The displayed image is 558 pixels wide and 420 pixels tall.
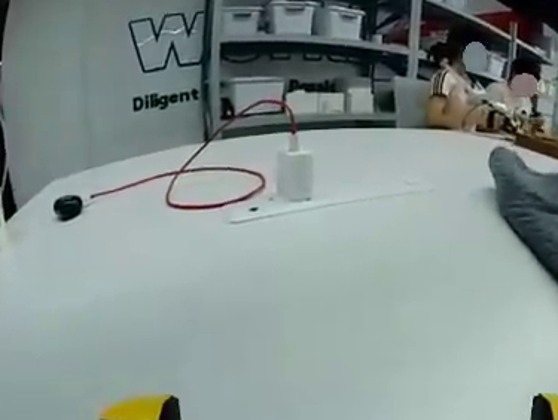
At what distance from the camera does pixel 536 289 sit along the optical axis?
6.99 inches

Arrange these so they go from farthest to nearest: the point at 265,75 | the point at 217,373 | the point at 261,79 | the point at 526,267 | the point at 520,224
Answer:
the point at 265,75
the point at 261,79
the point at 520,224
the point at 526,267
the point at 217,373

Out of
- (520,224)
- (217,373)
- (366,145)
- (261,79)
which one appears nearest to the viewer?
(217,373)

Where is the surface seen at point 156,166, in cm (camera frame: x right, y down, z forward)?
(-26.7, -10.1, 64.7)

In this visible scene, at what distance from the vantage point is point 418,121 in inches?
60.84

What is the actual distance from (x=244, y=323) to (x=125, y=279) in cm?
12.6

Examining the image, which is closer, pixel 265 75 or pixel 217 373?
pixel 217 373

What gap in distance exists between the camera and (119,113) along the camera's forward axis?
213.6 cm

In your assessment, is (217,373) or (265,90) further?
(265,90)

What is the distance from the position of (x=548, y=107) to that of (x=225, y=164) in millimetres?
4923

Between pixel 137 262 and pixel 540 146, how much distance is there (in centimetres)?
131.8

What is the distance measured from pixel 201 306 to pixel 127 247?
0.144m

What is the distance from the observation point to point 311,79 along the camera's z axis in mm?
2644

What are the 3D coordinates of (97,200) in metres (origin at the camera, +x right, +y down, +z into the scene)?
(-0.314, -0.029, 0.478)

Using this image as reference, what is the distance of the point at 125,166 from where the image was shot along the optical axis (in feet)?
2.321

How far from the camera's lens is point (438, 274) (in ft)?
0.694

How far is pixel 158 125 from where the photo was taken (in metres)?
2.303

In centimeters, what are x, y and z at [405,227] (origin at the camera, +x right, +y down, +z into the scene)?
(12.4, 1.5, 29.3)

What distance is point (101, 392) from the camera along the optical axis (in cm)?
13.4

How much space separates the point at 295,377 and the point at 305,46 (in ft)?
8.967

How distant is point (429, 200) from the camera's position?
36.3 cm

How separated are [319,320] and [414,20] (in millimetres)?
2670

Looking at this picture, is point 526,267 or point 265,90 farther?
point 265,90
